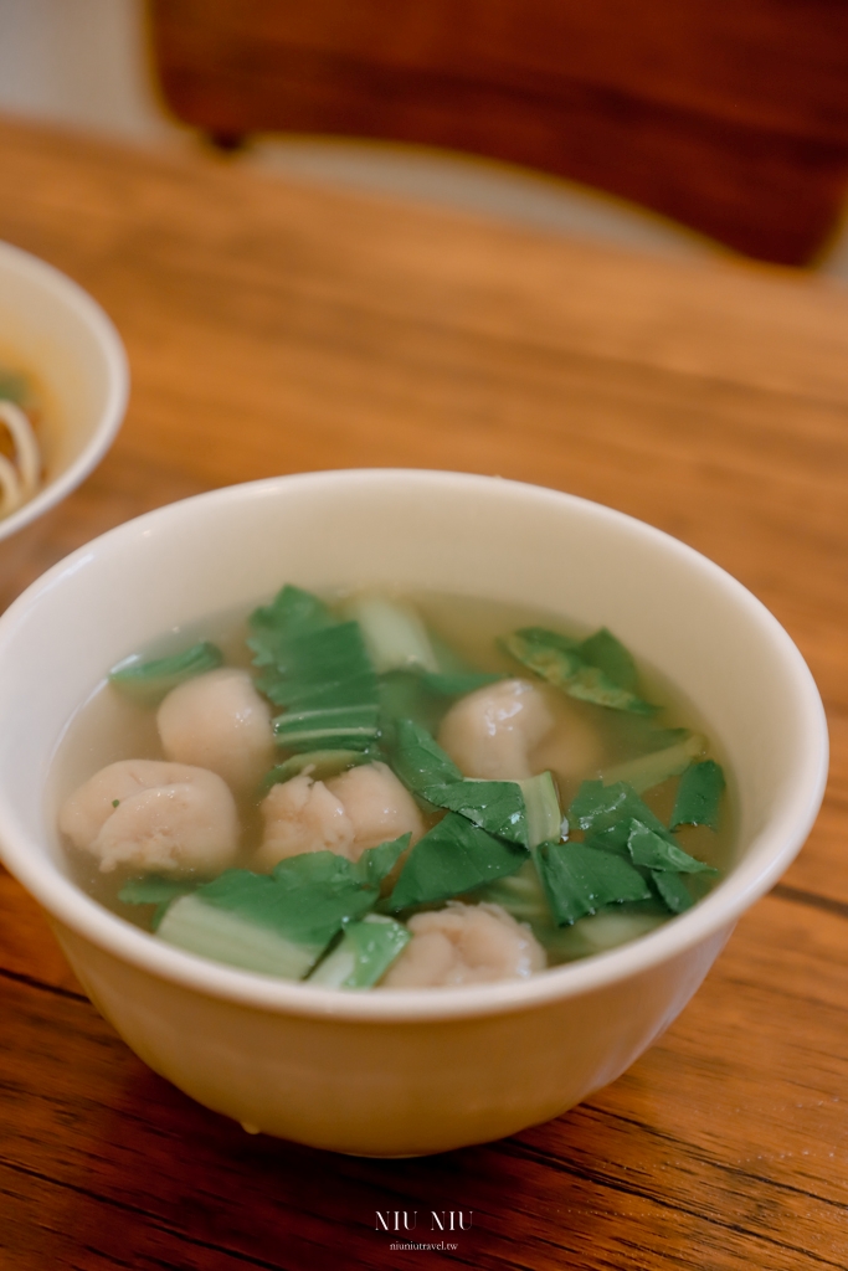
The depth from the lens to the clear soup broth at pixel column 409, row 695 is 32 centimetres.
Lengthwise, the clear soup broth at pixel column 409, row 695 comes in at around 12 centimetres.
